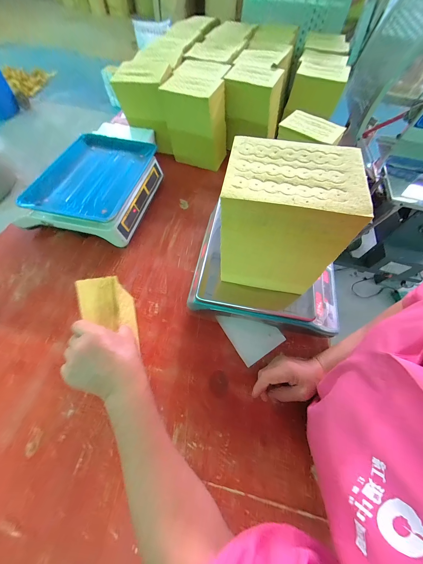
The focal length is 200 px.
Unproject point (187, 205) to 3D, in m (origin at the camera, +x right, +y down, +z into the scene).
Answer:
(-0.075, -0.240, 0.620)

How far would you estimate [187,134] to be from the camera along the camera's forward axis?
635 mm

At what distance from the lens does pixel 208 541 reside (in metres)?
0.203

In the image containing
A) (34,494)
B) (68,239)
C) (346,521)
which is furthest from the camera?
(68,239)

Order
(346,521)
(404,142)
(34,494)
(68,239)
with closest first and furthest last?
(346,521) < (34,494) < (68,239) < (404,142)

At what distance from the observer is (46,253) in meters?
0.522

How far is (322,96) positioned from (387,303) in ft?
4.685

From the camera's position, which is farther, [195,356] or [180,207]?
[180,207]

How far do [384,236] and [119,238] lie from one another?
4.505 ft

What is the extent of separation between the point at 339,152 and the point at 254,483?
518 mm

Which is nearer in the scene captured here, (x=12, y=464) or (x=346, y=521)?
(x=346, y=521)

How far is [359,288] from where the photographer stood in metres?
1.460

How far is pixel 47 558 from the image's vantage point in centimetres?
28.8

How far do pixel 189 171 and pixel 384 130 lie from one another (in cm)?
130.8

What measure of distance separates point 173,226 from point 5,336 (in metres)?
0.462

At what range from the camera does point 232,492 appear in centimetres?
32.9

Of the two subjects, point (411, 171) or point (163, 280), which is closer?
point (163, 280)

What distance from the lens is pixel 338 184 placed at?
22.6 centimetres

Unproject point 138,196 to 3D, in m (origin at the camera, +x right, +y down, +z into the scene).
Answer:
(-0.205, -0.239, 0.554)

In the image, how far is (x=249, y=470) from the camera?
1.124 feet

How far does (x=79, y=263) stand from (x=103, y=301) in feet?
0.797

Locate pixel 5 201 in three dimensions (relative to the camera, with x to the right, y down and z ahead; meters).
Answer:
(-1.704, -0.668, 1.641)

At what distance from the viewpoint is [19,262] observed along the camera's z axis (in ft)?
1.679
